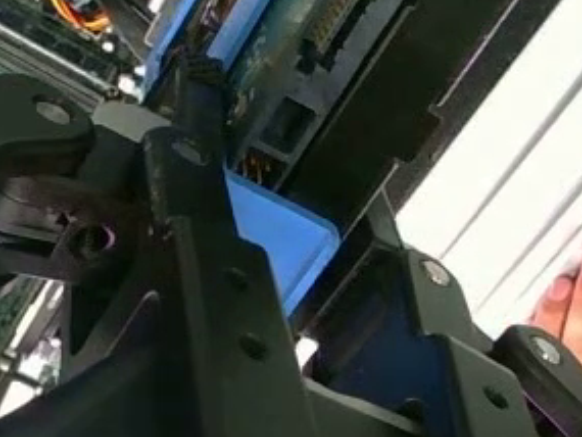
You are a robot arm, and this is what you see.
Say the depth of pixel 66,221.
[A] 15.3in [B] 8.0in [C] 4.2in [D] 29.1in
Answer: C
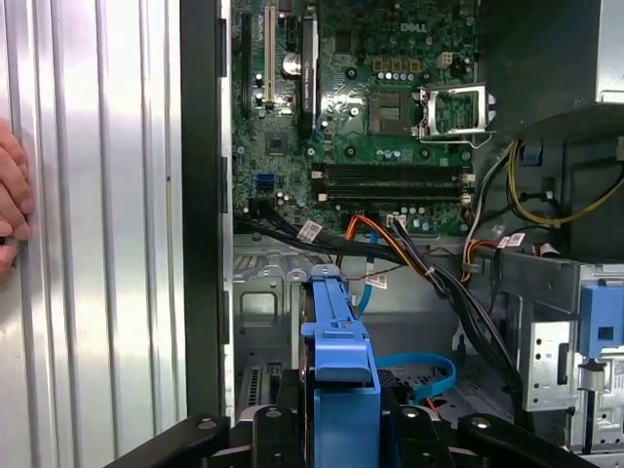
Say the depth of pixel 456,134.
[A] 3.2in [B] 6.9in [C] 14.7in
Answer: C
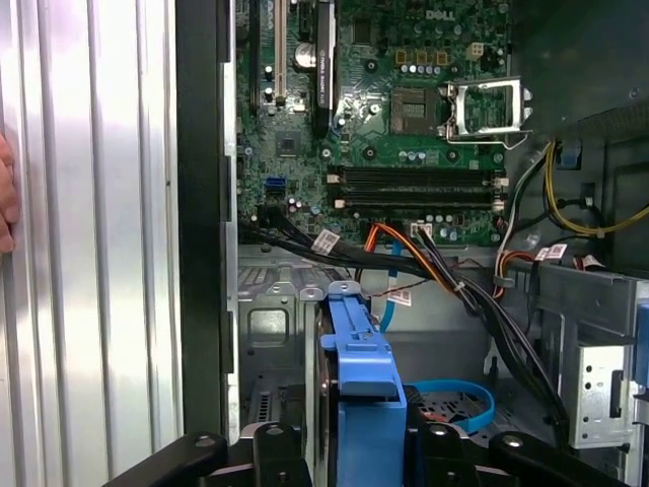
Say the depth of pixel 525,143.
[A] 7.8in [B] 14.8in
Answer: B
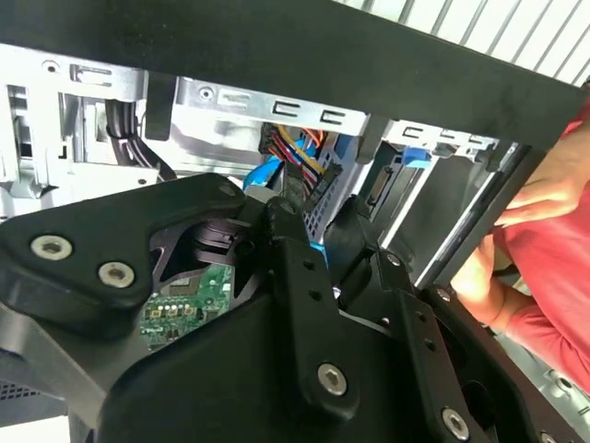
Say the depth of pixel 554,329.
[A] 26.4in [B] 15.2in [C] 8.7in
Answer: A
